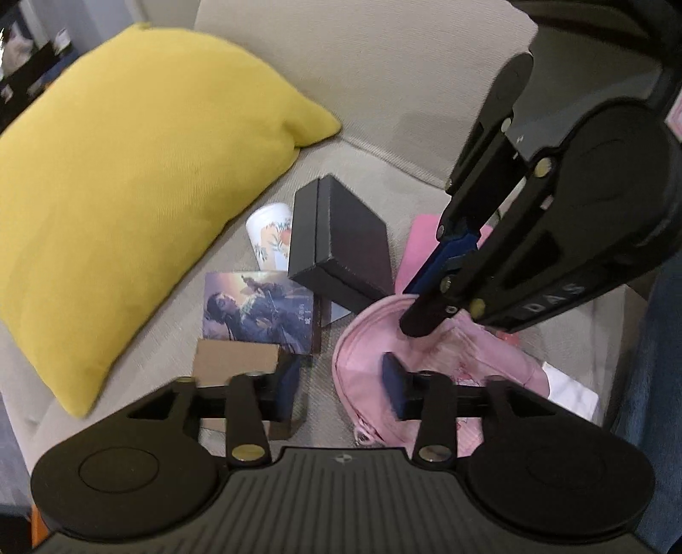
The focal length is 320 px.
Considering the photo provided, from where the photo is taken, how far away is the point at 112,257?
0.202 m

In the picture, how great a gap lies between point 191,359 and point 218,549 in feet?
0.751

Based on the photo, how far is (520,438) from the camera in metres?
0.061

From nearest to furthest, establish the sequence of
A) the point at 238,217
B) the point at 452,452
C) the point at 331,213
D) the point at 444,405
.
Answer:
the point at 452,452 < the point at 444,405 < the point at 331,213 < the point at 238,217

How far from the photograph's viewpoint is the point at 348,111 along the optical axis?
32.6 centimetres

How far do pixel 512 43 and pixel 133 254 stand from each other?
0.358 metres

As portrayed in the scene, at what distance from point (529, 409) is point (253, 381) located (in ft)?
0.281

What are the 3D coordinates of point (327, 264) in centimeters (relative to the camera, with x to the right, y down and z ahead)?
(-1.0, -1.2, 16.5)

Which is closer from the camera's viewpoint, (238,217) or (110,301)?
(110,301)

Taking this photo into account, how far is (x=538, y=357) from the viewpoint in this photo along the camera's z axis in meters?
0.206

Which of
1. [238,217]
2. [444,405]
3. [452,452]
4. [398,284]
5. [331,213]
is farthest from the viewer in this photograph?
[238,217]

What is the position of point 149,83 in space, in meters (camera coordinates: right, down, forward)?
(-0.187, -0.194, 0.215)

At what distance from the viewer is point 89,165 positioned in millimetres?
191

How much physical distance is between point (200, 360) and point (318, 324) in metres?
0.083

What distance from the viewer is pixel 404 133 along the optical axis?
1.007 feet

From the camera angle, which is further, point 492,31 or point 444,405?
point 492,31

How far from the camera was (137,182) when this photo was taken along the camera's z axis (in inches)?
8.19

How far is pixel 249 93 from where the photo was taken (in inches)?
10.08

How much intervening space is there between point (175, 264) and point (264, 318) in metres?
0.104

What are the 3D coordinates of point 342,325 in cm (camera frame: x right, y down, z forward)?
(-0.3, 2.7, 23.1)

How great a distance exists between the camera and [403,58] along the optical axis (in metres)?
0.249

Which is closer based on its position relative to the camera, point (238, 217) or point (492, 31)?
point (492, 31)

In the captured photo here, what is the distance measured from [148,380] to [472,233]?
269mm
